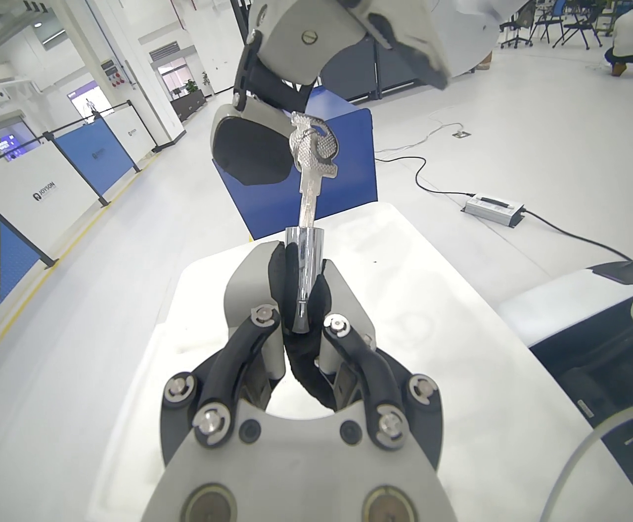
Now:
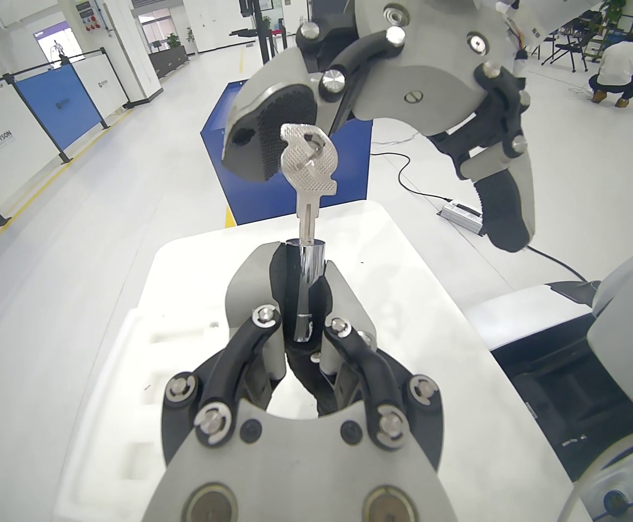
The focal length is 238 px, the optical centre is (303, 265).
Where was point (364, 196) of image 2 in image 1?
[375, 199]
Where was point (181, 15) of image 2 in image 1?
[195, 61]
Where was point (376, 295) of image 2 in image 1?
[391, 293]
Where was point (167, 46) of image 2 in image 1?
[186, 92]
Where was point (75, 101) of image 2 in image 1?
[109, 150]
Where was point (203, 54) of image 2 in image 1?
[218, 94]
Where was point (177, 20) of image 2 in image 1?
[192, 67]
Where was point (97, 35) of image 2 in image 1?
[122, 90]
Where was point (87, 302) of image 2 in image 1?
[127, 329]
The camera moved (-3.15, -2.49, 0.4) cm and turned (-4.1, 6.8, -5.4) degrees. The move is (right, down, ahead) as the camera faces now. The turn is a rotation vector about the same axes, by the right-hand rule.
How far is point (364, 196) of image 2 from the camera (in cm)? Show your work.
Same point in image 1: (375, 199)
Lens distortion: small
With the camera's turn undone = (375, 199) rotated by (4.1, -6.8, 5.4) degrees = (353, 188)
Disparity in x = 353 - 364 = -11 px
Pixels from centre = 353 - 303 = 50 px
Depth = (focal length * move right - pixels from centre * move ahead) / disparity = (238 * (-3.15) - 50 * 0.4) / (-11) = (-749.7 - 20) / (-11) = -769.7 / (-11) = 70.0 cm
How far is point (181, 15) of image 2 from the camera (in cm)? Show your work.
Same point in image 1: (195, 61)
Lens distortion: too large to triangulate
Estimated depth ~ 518.8 cm
